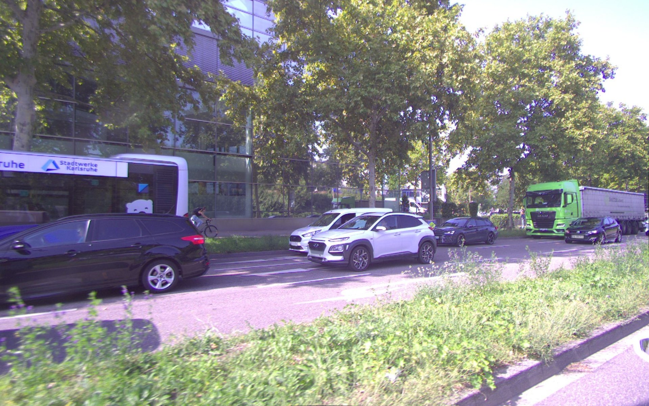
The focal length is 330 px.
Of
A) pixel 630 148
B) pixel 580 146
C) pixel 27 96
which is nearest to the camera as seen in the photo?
pixel 27 96

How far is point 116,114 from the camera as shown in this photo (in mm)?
13995

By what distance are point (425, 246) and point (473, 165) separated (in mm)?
17811

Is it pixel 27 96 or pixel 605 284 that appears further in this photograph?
pixel 27 96

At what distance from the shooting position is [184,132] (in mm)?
26912

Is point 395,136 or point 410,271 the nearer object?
point 410,271

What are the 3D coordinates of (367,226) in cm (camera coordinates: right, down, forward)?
(110, 56, 913)

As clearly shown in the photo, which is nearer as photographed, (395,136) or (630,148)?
(395,136)

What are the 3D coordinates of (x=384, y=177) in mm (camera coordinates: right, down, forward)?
(3624, -1706, 21121)

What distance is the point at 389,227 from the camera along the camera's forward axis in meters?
9.51

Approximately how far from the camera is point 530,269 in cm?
636

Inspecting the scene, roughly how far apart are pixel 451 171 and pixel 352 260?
2214 cm

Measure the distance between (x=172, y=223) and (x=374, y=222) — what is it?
5.23 meters

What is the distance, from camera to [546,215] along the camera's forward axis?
21996mm

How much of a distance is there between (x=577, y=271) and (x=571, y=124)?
1938cm

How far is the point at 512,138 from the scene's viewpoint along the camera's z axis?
2331 centimetres

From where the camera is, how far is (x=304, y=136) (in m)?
14.9

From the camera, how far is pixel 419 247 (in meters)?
10.0

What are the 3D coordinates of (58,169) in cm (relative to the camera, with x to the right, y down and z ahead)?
(-618, -80, 766)

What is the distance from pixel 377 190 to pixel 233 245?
27.2 m

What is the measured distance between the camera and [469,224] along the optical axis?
665 inches

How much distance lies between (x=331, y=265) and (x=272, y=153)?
1167 centimetres

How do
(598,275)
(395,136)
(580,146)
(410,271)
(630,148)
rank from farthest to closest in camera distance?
1. (630,148)
2. (580,146)
3. (395,136)
4. (410,271)
5. (598,275)
